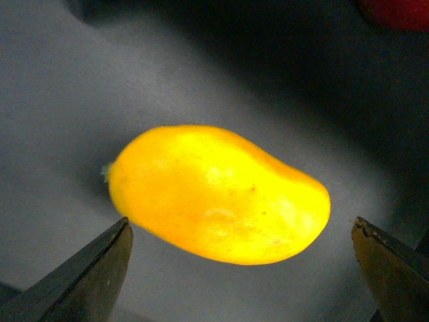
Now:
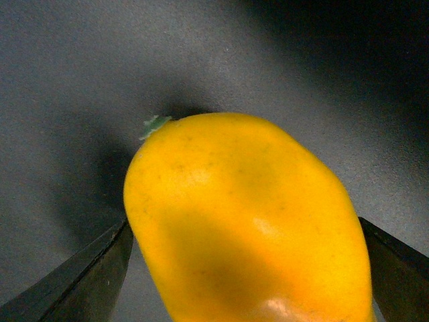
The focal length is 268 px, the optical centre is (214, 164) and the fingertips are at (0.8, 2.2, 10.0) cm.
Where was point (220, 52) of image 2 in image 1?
[176, 71]
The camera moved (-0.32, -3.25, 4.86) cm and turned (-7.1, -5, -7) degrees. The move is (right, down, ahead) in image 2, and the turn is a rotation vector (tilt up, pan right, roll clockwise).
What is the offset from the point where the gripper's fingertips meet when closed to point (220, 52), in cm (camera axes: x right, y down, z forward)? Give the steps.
Match in image 1: (176, 71)
Lens distortion: small
With the camera's turn undone = (176, 71) rotated by (7.1, 5, 7) degrees = (212, 30)
Disparity in y = 30 - 52 = -22 px
Pixels from centre = 30 - 164 = -134 px
Depth = (focal length × move down - pixels from centre × move ahead) / disparity = (268 × (-3.25) - (-134) × 4.86) / (-22) = (-871 - (-651.24)) / (-22) = -219.76 / (-22) = 10.0 cm
Right of the camera = (x - centre x) × depth / focal length = (220 - 214) × 10.0 / 268 = 0.2 cm
Down from the camera = (y - centre y) × depth / focal length = (52 - 164) × 10.0 / 268 = -4.2 cm
From the fingertips = (right, down, depth) - fingertips = (0.2, -4.2, 10.0) - (0.8, 2.2, 10.0) = (-0.6, -6.4, 0.0) cm
Between the fingers? no
